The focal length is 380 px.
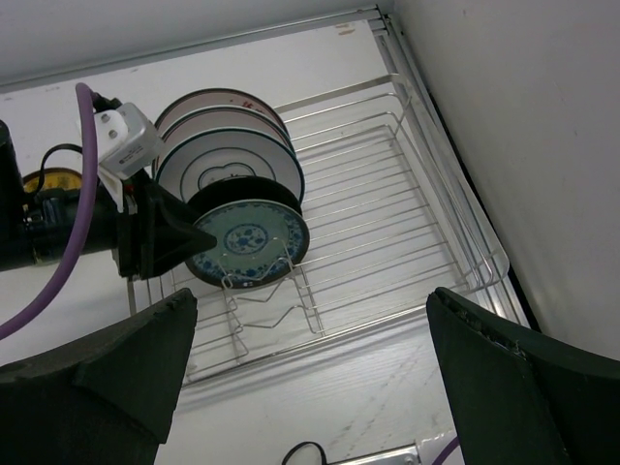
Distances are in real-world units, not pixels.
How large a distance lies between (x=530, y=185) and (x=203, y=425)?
485mm

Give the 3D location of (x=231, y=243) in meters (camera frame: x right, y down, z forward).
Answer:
(-0.097, 0.010, 0.444)

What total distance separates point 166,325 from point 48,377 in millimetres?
50

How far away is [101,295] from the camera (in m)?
0.522

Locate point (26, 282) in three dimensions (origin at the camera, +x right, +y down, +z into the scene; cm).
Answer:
(-41.0, 6.7, 53.7)

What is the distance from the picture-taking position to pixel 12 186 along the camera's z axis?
0.255m

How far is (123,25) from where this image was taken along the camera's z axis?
0.685m

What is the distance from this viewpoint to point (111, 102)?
274 mm

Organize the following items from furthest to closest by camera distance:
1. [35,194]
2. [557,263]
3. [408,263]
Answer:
[408,263] > [557,263] > [35,194]

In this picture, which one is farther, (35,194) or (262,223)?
(262,223)

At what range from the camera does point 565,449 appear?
67 mm

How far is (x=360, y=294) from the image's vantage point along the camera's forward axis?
0.500m

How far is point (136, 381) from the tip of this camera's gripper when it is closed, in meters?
0.069

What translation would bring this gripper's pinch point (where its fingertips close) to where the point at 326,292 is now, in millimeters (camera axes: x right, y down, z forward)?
(18, 52, 356)

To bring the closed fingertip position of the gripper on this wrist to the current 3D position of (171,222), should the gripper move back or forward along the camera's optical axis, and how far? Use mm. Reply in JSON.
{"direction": "forward", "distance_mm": 201}

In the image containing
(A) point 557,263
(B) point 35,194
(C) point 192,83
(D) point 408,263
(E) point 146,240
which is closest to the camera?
(B) point 35,194

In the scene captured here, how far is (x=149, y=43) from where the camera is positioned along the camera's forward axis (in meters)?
0.718

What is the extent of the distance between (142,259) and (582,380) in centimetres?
34.0

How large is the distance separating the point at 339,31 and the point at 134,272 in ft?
1.904

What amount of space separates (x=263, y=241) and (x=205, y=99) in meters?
0.175

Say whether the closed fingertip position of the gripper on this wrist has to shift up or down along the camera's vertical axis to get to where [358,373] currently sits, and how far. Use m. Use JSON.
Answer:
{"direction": "down", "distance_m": 0.145}

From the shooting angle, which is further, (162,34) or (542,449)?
(162,34)

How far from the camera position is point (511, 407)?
8.5 cm

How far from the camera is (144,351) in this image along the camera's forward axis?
0.338 ft

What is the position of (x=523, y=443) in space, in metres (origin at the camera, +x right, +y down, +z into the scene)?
(0.044, 0.044, 0.080)

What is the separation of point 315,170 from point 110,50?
0.484m

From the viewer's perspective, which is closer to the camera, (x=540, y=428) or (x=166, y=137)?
(x=540, y=428)
